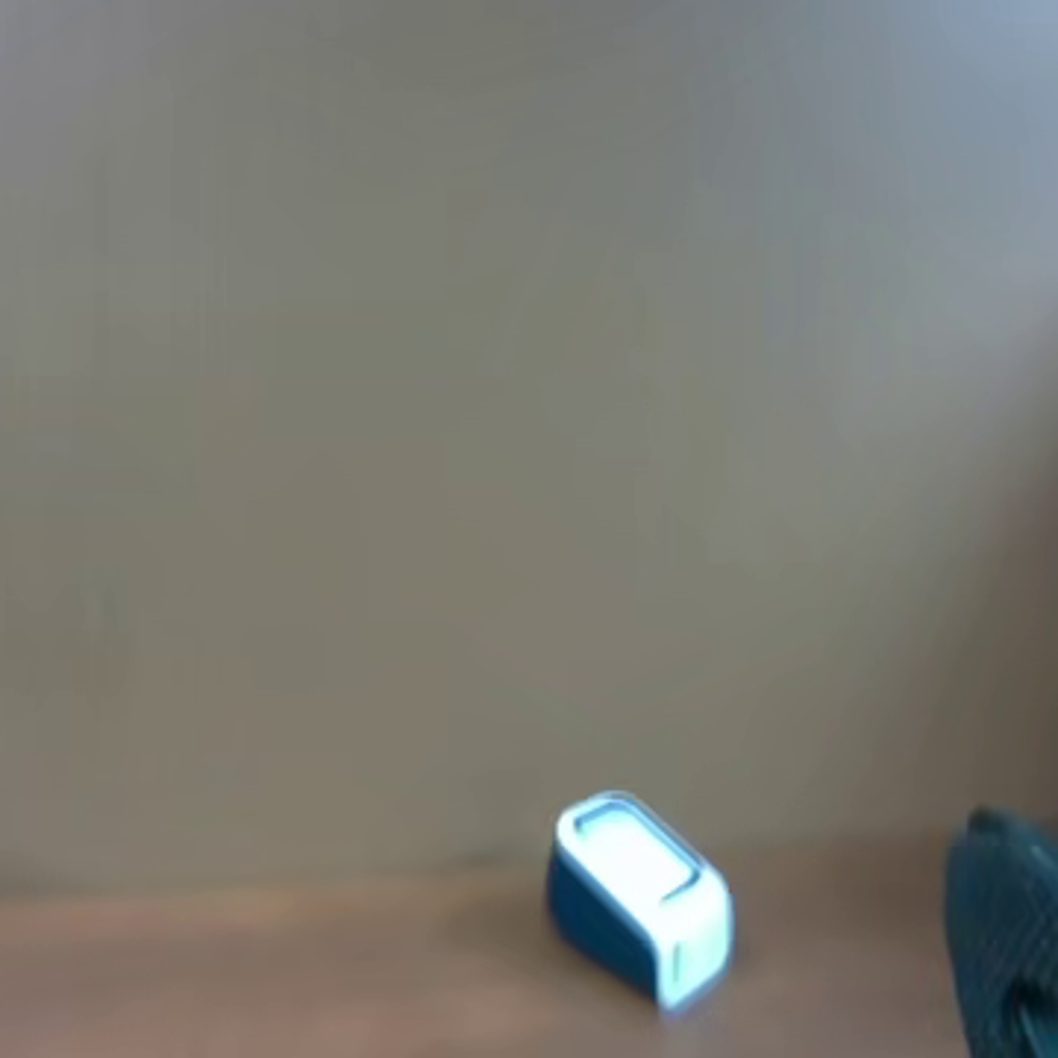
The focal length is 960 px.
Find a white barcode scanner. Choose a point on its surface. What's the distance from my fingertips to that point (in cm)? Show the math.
Where the fingertips would meet: at (440, 869), depth ≈ 9.5 cm
White barcode scanner: at (639, 897), depth ≈ 63.6 cm
Forward = object depth − fingertip depth = 63.6 − 9.5 = 54.1 cm
Right of the fingertips ≈ 12.7 cm
Down from the fingertips ≈ 21.1 cm
Straight-line distance = √(forward² + right² + down²) = √(54.1² + 12.7² + 21.1²) = 59.4 cm
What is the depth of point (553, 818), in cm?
76.7
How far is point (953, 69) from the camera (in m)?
0.696
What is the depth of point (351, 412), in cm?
64.0
